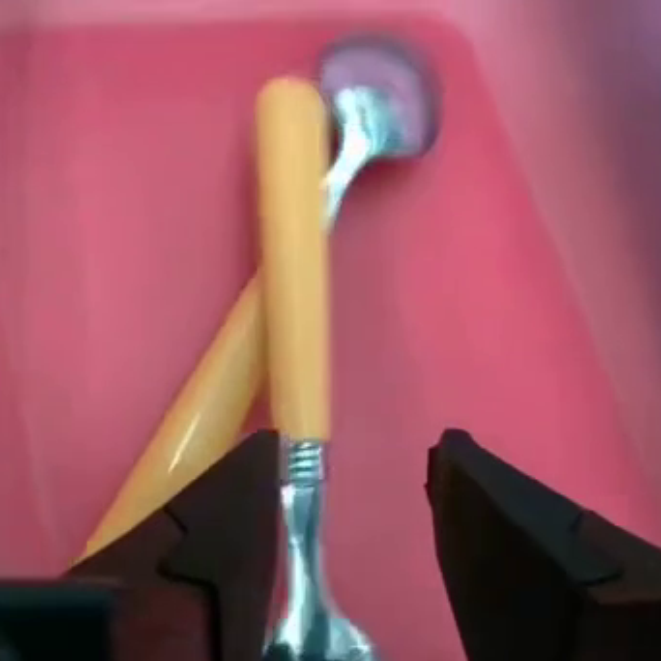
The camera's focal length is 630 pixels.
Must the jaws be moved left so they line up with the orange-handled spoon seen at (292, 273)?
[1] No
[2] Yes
2
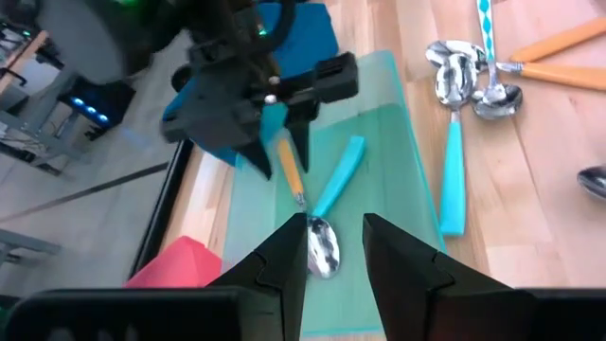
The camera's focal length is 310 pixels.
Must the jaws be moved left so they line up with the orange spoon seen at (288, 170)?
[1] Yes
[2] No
1
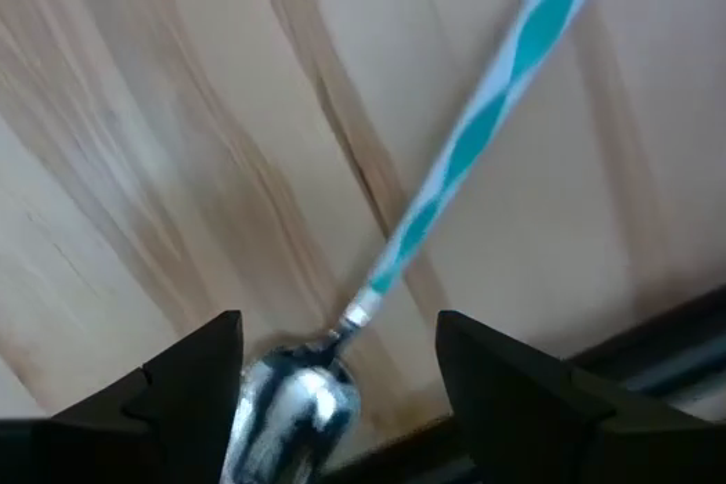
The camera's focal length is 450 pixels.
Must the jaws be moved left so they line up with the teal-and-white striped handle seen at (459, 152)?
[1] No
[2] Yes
1
